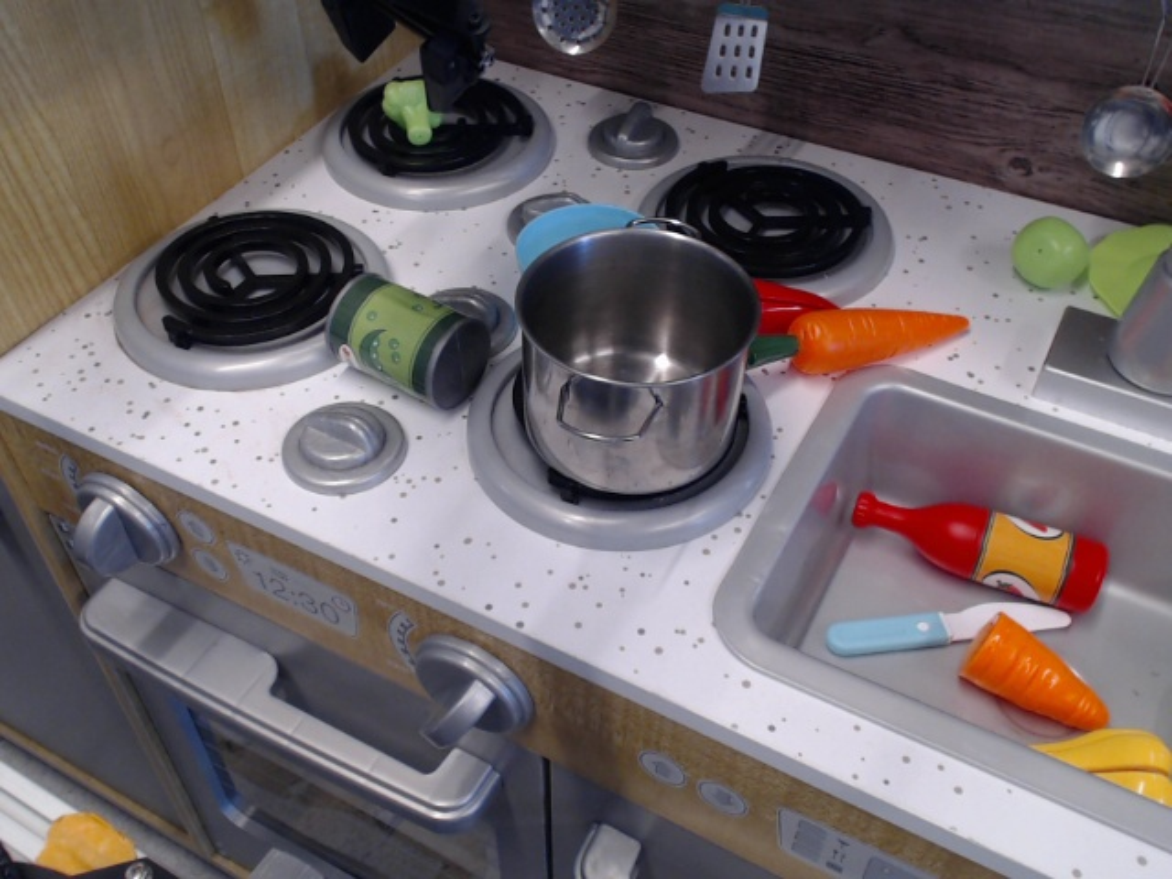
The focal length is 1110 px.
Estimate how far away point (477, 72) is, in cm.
47.7
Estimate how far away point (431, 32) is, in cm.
47.7
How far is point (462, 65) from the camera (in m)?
0.481
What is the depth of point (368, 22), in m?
0.520
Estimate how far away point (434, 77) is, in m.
0.486
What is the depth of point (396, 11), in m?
0.482
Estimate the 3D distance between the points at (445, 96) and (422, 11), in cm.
4.5
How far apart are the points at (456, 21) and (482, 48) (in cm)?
1.7
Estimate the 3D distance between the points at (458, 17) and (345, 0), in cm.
7.0
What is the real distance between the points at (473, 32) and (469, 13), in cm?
0.9
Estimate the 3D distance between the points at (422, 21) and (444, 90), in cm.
3.0
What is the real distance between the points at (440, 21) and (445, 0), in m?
0.010
